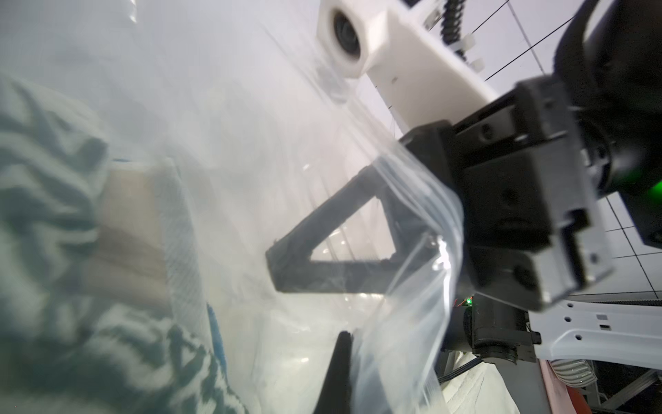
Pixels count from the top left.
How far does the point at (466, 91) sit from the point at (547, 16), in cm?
45.5 centimetres
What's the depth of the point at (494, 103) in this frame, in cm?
8.2 centimetres
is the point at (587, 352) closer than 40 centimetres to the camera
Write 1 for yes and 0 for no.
1
